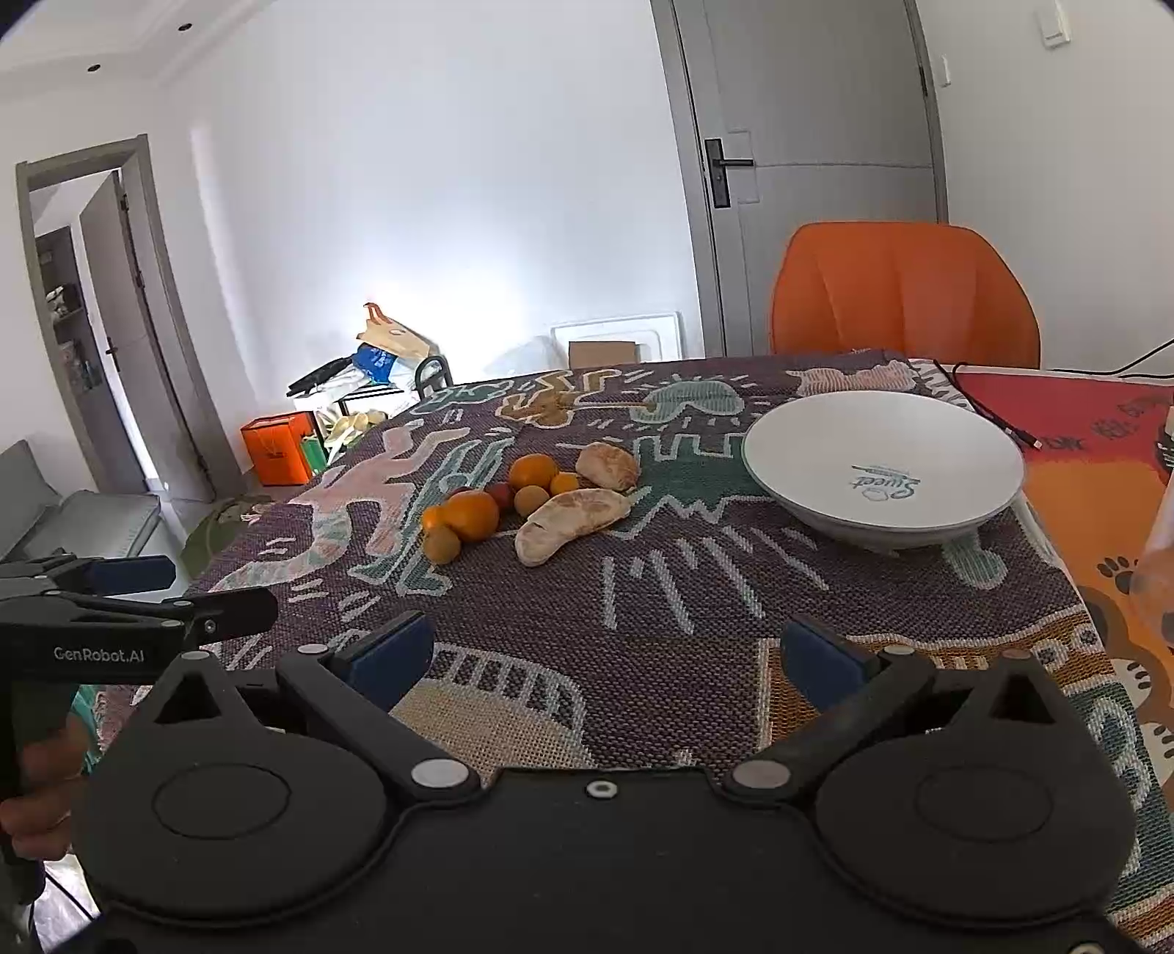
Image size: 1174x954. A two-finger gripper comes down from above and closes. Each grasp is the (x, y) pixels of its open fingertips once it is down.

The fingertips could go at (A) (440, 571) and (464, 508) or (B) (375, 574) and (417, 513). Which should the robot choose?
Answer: A

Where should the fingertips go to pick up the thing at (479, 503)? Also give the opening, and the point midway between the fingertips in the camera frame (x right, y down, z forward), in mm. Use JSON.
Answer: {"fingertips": [[417, 530], [508, 520]], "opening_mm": 76, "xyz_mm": [-106, 30, 401]}

